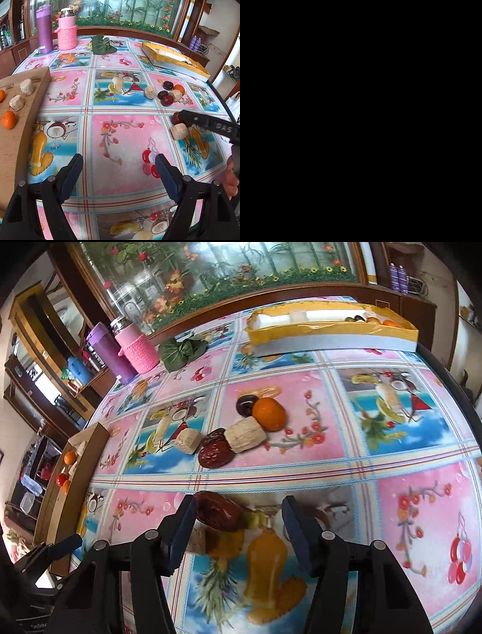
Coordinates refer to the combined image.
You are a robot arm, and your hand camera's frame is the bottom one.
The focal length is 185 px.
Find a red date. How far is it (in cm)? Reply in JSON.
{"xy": [218, 515], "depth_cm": 12.3}
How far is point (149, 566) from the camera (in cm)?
5.7
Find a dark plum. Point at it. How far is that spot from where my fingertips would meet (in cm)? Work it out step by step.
Where the fingertips would meet: pixel (239, 501), depth ≈ 12.9 cm
Dark plum: pixel (245, 405), depth ≈ 18.4 cm
Forward = object depth - fingertip depth = 18.4 - 12.9 = 5.5 cm
Right of the fingertips ≈ 0.7 cm
Down from the fingertips ≈ -8.2 cm
Straight-line distance = √(forward² + right² + down²) = √(5.5² + 0.7² + (-8.2)²) = 9.9 cm
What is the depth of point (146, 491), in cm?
18.8
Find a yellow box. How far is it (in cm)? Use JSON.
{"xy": [331, 329], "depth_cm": 19.1}
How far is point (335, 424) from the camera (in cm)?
15.5
